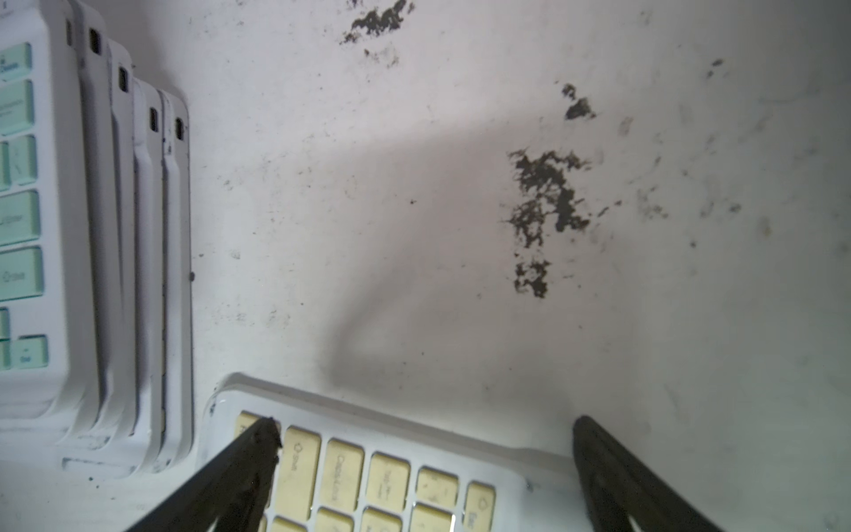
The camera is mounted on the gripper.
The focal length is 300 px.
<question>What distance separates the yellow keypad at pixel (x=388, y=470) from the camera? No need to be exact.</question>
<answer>11 cm.</answer>
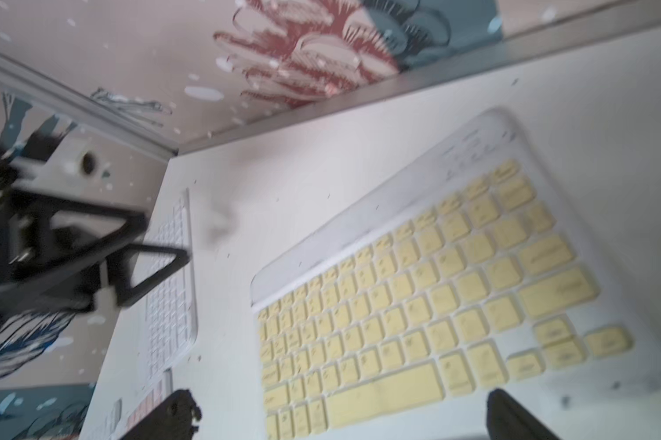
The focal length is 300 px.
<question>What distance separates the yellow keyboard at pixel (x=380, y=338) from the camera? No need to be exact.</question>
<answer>19 cm.</answer>
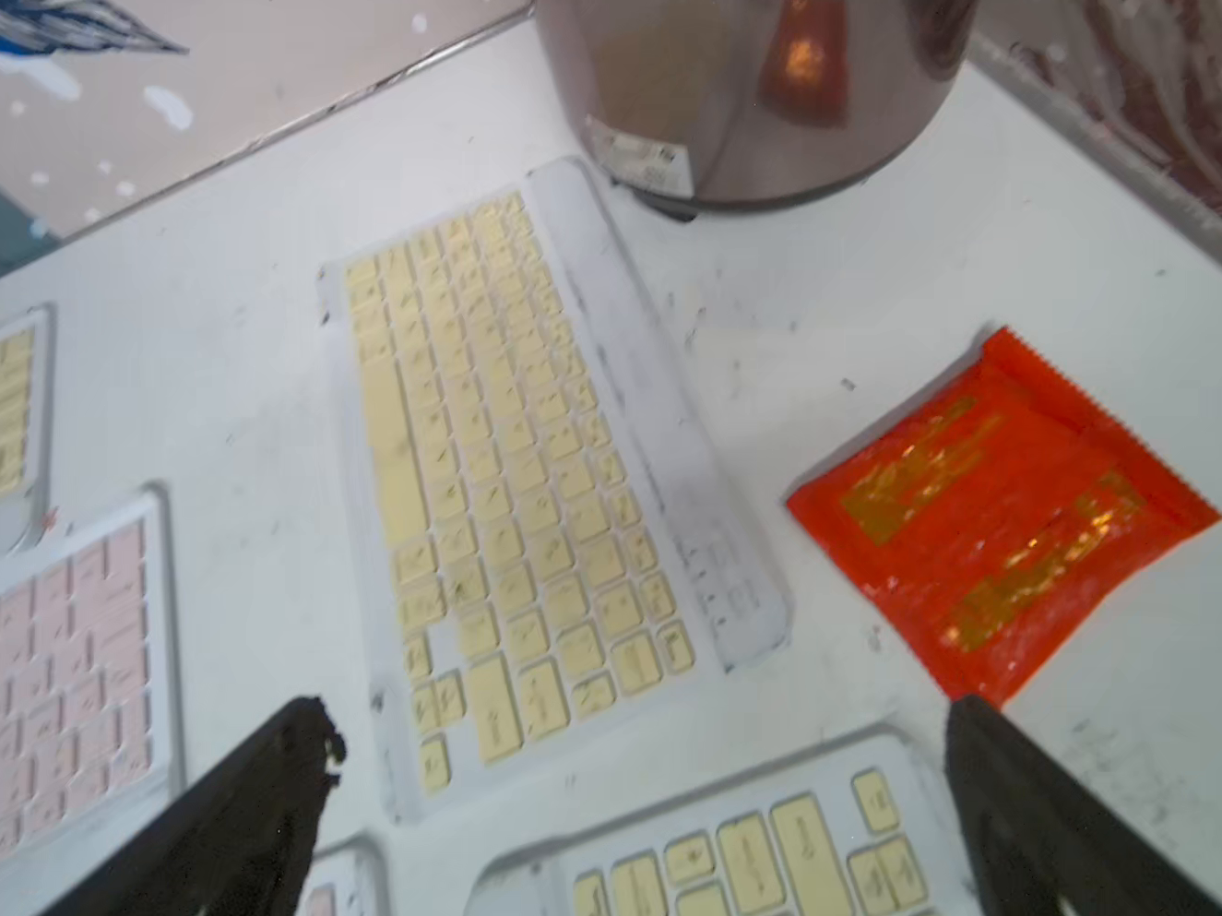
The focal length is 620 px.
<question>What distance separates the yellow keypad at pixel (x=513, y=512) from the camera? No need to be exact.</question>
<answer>25 cm.</answer>
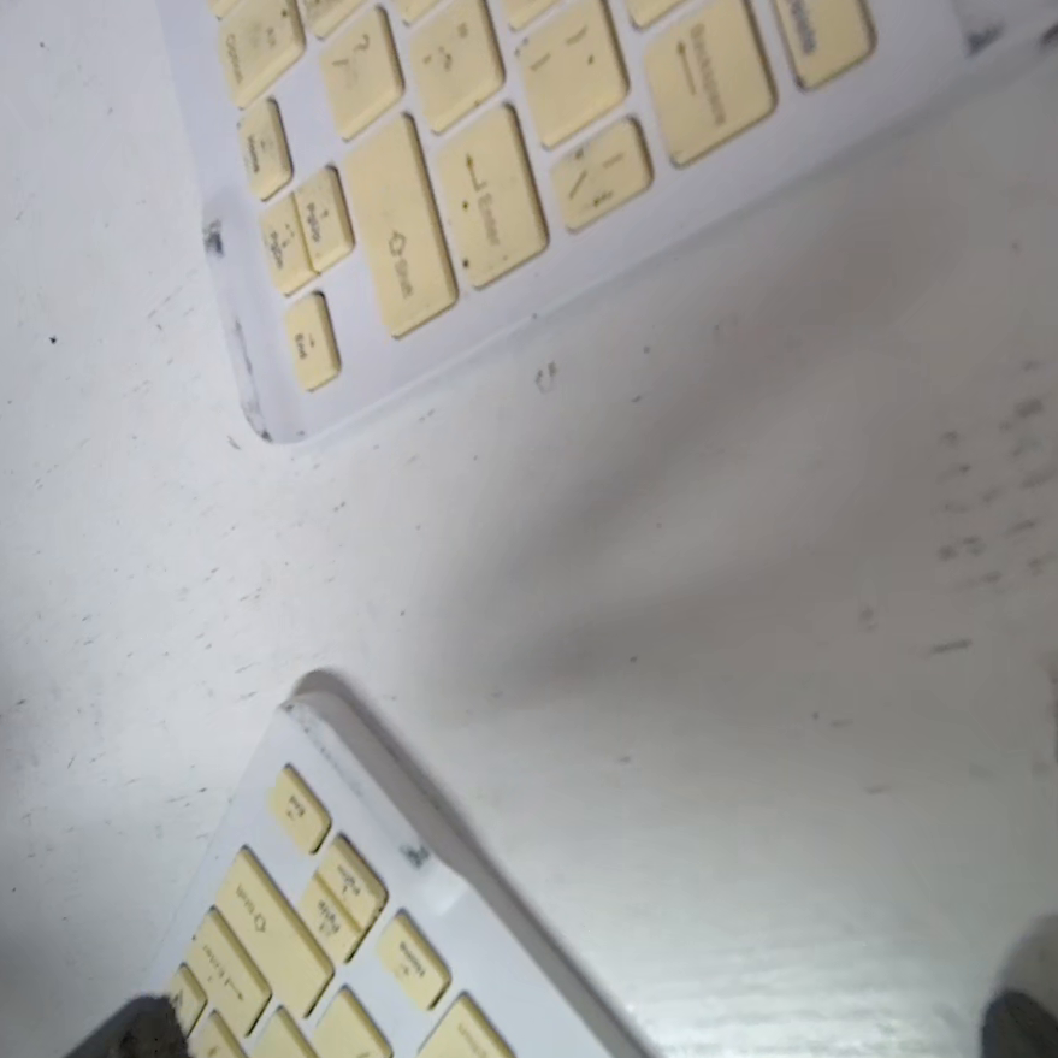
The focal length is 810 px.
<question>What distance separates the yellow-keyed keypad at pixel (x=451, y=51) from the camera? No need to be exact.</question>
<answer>12 cm.</answer>
